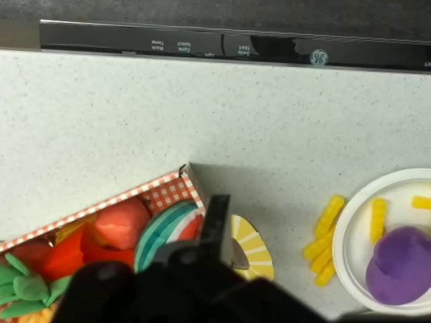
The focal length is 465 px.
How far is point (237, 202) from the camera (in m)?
0.514
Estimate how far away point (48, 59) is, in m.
0.474
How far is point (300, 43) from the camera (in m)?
0.515
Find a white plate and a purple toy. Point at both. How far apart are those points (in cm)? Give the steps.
White plate: pixel (342, 253), depth ≈ 50.3 cm
Purple toy: pixel (401, 266), depth ≈ 45.8 cm
Offset across the image ≈ 5.0 cm
Depth offset = 50.3 - 45.8 = 4.5 cm
Distance = √(offset across the image² + depth offset²) = √(5.0² + 4.5²) = 6.7 cm
